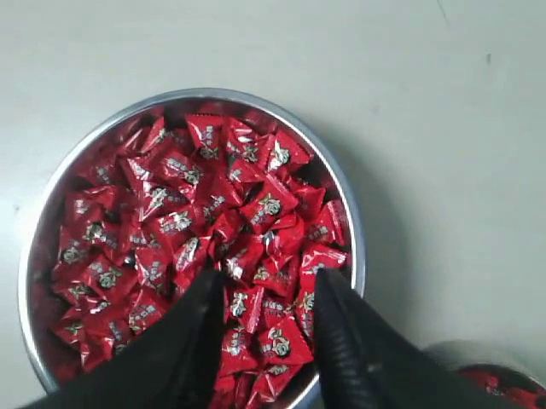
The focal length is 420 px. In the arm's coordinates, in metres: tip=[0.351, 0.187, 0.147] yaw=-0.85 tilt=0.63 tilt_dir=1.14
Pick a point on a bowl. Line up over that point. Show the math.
Bowl: pixel (38, 310)
Going straight down, the gripper lands at: (334, 287)
Error right in the picture ≈ -0.194 m
Error up in the picture ≈ -0.018 m
Picture right, in the arm's axes = (cos(yaw), sin(yaw)) = (cos(-0.85), sin(-0.85)) = (0.660, -0.751)
Picture up, in the arm's axes = (-sin(yaw), cos(yaw)) = (0.751, 0.660)
Move = error right * picture right + error up * picture up = -0.194 * (0.660, -0.751) + (-0.018) * (0.751, 0.660) = (-0.142, 0.134) m
Goal = tip + move = (0.351, 0.187) + (-0.142, 0.134) = (0.209, 0.321) m
Distance to move = sqrt((-0.142)^2 + 0.134^2) = 0.195 m
Lined up already (within 0.02 m)? 0.195 >= 0.02, so no
